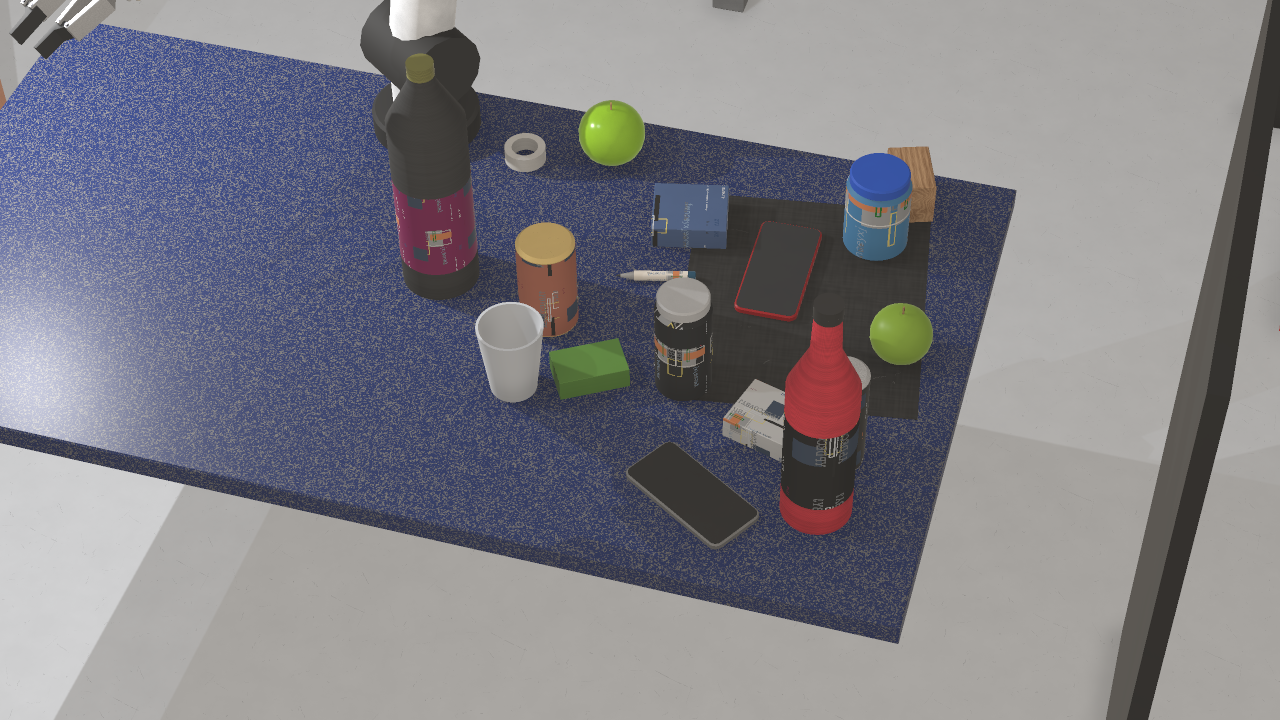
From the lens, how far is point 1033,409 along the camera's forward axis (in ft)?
11.745

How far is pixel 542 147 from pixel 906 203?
1.506 ft

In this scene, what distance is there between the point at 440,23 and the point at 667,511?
0.674 metres

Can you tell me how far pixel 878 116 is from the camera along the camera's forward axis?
13.323 feet

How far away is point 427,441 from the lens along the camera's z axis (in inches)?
97.92

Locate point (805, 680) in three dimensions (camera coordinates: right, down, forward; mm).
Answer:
(232, 449, 3234)

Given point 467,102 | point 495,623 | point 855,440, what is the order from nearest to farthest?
point 855,440, point 467,102, point 495,623

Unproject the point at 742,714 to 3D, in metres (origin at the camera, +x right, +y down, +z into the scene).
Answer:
(0.142, 0.491, 3.196)

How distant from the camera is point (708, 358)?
248.7 centimetres

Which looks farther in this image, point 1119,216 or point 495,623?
point 1119,216

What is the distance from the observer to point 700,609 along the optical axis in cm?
332.2

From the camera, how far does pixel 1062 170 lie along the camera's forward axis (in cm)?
395.8

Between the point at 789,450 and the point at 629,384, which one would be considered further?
the point at 629,384

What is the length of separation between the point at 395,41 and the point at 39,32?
1.757m

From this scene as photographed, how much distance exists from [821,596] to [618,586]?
104.2 centimetres

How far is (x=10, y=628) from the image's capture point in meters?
3.314

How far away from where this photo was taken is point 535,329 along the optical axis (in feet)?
8.207
